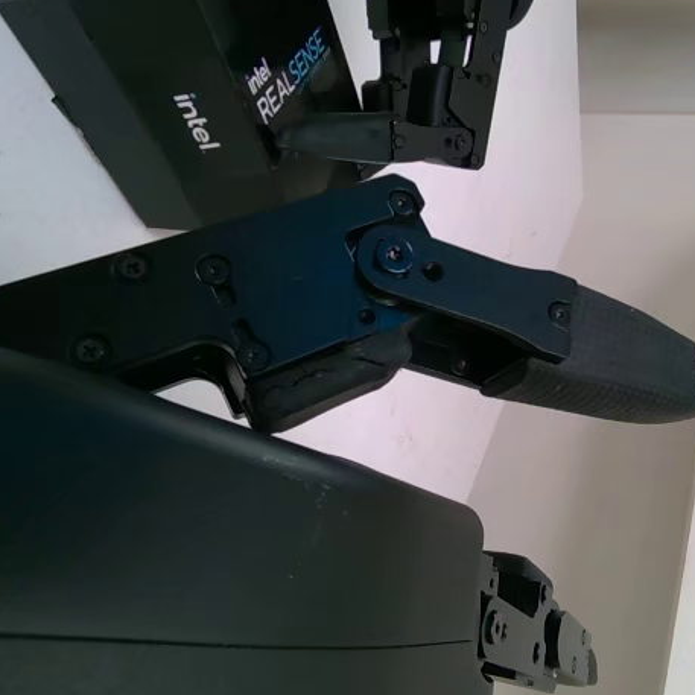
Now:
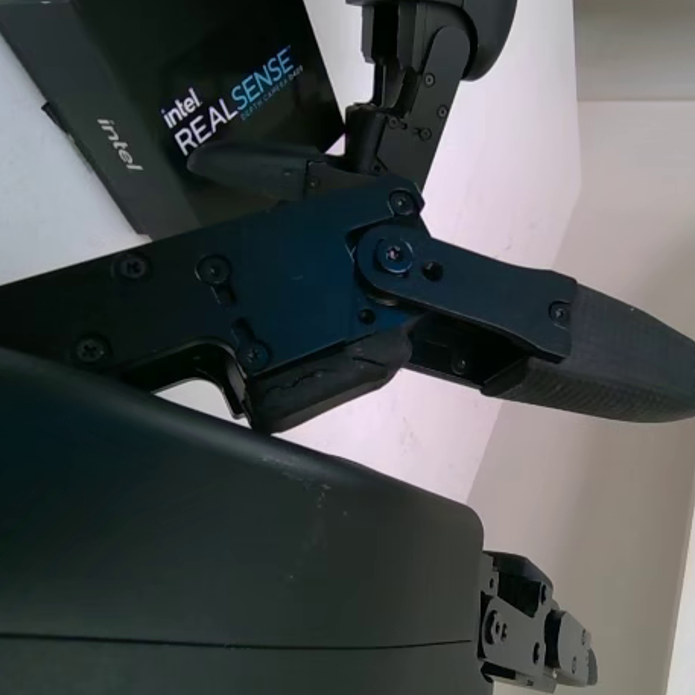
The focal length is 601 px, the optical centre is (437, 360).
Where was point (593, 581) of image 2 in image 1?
[590, 590]
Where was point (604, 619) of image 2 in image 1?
[601, 629]
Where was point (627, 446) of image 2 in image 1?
[625, 455]
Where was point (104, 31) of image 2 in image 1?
[114, 25]
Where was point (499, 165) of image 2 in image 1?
[501, 172]
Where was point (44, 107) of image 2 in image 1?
[54, 100]
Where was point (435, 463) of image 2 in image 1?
[433, 467]
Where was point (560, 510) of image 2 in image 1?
[558, 518]
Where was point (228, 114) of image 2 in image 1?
moved
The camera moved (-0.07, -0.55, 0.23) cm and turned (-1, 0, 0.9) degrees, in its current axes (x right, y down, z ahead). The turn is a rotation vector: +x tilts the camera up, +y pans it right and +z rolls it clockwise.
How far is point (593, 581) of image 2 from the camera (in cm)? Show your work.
Match in image 1: (590, 590)
Lens distortion: small
With the camera's turn undone = (590, 590) rotated by (1, 0, -0.9) degrees = (593, 576)
Disparity in y = 576 - 581 = -5 px, too small to triangulate
Estimated depth ≈ 80.5 cm
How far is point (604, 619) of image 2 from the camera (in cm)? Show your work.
Match in image 1: (601, 629)
Lens distortion: small
With the camera's turn undone = (601, 629) rotated by (1, 0, -0.9) degrees = (604, 614)
Disparity in y = 614 - 619 = -5 px, too small to triangulate
Estimated depth ≈ 77.8 cm
